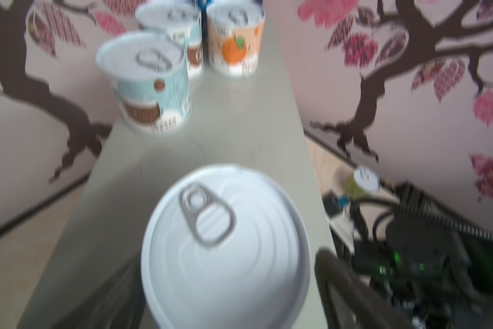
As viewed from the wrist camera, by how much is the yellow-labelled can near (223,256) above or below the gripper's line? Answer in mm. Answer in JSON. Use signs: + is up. {"up_mm": 14}
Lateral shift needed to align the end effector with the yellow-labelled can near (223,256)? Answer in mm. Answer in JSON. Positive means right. {"right_mm": -3}
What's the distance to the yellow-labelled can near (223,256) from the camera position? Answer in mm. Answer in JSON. {"answer_mm": 82}
